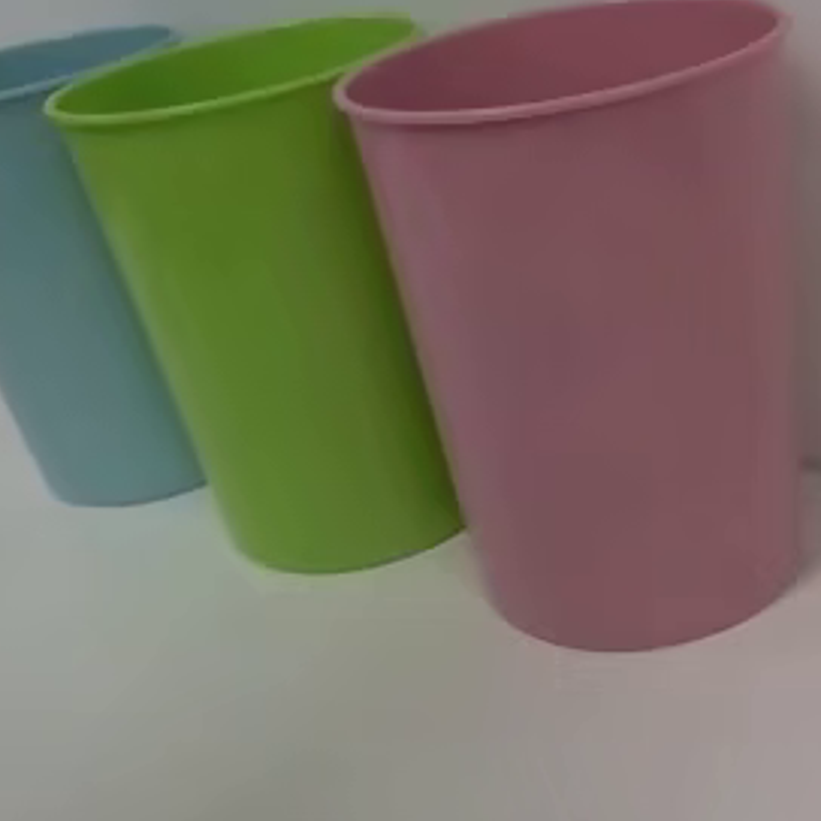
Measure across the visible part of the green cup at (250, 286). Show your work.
True size: about 26.0 cm
Edge pixels: (229, 35), (275, 568)
Size in the image = sqrt((275 - 229)^2 + (568 - 35)^2) = 535 px
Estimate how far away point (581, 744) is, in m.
0.449
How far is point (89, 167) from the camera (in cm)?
47.7
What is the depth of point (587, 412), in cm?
42.7
